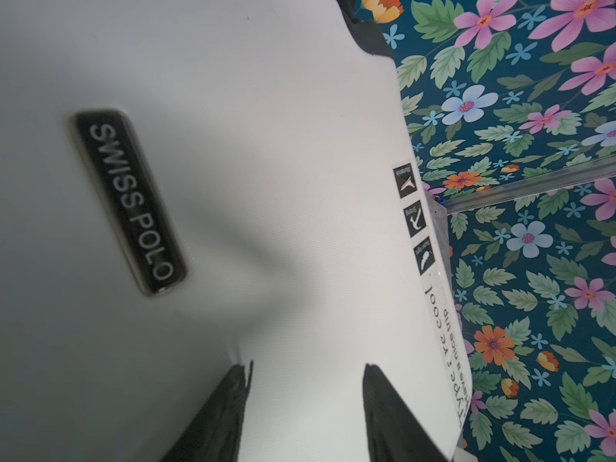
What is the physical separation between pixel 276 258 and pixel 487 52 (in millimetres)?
461

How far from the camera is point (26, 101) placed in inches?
2.63

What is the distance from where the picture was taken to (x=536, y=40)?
359mm

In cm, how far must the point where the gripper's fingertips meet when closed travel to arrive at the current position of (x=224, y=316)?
3.7

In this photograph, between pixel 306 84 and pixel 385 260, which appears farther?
pixel 385 260

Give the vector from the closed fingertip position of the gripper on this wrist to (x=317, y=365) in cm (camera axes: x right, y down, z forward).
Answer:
(0.6, 0.6, 2.5)

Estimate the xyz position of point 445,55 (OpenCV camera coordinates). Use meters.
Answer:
(0.206, -0.246, 0.388)

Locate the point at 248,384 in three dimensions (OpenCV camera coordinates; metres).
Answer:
(-0.022, 0.054, 0.096)

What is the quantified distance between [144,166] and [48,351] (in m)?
0.05

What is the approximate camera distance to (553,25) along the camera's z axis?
343mm

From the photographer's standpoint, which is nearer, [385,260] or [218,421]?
[218,421]

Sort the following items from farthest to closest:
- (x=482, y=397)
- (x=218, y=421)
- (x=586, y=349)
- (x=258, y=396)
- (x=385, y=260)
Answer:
(x=482, y=397) > (x=586, y=349) > (x=385, y=260) > (x=258, y=396) > (x=218, y=421)

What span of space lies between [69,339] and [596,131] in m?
0.77

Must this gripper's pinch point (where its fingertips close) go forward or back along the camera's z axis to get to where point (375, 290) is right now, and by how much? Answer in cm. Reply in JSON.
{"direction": "forward", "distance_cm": 6.0}

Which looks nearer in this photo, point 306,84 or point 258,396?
point 258,396

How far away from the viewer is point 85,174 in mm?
73

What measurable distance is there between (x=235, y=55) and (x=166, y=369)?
0.12 metres

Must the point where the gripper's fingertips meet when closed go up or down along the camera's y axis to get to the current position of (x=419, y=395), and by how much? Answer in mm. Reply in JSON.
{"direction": "down", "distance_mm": 51}

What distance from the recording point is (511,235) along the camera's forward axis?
0.68 metres

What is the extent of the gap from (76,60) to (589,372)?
2.790 ft

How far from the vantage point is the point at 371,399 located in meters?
0.08

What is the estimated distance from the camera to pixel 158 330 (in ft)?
0.26

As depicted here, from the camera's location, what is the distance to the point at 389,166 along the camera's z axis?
0.593ft

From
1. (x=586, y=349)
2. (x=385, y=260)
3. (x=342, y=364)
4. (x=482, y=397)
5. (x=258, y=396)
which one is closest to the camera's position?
(x=258, y=396)

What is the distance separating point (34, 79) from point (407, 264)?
191 mm

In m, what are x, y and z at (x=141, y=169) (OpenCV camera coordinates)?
(-0.052, -0.018, 0.082)

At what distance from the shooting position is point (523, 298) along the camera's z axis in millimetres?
632
